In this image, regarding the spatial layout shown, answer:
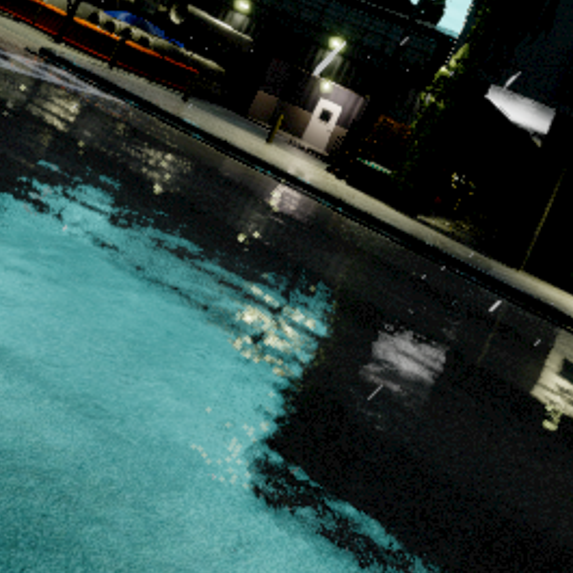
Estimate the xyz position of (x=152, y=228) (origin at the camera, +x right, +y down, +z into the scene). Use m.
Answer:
(-1.64, -0.82, 9.49)

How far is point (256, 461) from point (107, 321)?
6.37ft

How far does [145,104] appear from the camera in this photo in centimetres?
2136

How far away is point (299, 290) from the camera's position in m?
9.47

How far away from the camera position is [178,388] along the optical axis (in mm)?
5668

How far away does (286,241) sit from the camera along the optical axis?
12.1 meters

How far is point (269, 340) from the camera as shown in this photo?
7321 mm

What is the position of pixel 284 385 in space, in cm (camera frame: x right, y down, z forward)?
(4, 80, 643)

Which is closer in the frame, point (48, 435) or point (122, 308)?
point (48, 435)

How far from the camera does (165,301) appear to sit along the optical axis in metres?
7.22

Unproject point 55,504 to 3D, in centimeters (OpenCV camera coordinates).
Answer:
(-106, 100, 405)

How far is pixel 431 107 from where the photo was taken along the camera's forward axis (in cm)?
2130

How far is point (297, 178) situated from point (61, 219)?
11.1 metres

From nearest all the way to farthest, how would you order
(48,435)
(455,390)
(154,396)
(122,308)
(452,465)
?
(48,435) < (154,396) < (452,465) < (122,308) < (455,390)

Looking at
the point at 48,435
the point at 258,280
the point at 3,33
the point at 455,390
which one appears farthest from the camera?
the point at 3,33

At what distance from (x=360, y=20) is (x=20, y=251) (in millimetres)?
29504

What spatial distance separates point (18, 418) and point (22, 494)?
0.67 meters

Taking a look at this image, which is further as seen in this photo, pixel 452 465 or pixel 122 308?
pixel 122 308

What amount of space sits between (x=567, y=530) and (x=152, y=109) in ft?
59.4

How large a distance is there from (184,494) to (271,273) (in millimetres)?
5399

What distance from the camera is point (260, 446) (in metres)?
5.31

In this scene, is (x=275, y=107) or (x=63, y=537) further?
(x=275, y=107)

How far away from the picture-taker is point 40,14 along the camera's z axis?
30.5 metres
